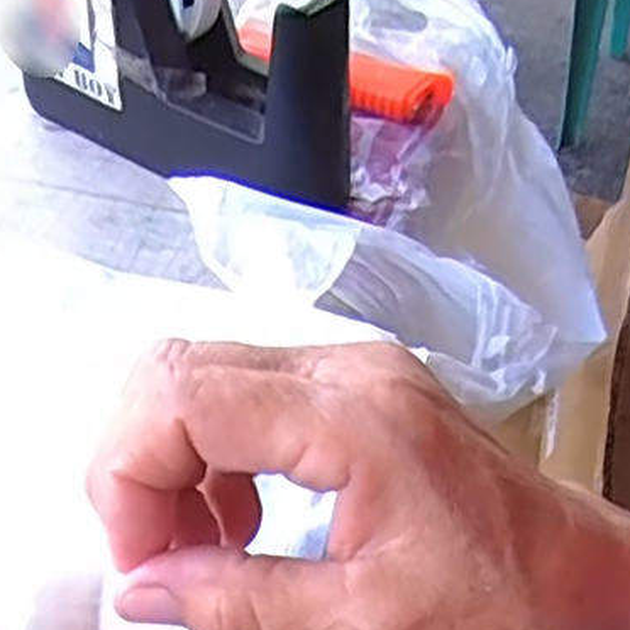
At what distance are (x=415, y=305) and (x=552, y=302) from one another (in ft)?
0.462

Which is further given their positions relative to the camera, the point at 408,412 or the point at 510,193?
the point at 510,193

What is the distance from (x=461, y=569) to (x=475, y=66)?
406 mm

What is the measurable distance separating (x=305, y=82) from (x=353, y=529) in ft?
0.905

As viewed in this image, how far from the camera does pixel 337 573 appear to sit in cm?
19.6

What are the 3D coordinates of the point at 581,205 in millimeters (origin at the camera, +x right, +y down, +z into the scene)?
(318, -129, 1147)

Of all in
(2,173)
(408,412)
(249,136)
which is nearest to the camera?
(408,412)

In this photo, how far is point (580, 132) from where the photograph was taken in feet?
6.451

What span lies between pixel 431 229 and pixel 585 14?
176.8 centimetres

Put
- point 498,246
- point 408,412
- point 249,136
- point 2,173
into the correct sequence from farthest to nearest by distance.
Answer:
point 498,246 → point 2,173 → point 249,136 → point 408,412

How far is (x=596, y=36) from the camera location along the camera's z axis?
6.880 ft

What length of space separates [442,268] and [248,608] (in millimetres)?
282

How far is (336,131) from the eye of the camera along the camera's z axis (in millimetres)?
457

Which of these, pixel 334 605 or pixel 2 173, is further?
pixel 2 173

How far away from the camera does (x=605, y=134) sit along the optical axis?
1901 mm

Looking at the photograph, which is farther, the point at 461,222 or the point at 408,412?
the point at 461,222

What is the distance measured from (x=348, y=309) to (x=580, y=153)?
1593 mm

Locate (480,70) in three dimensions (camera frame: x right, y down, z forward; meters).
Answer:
(0.092, -0.134, 0.545)

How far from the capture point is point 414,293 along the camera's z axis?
0.454m

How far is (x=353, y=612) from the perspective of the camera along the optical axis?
0.628ft

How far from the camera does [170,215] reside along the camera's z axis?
1.557ft

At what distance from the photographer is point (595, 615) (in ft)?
0.664

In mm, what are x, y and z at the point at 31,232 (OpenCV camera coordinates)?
(-130, -37, 461)
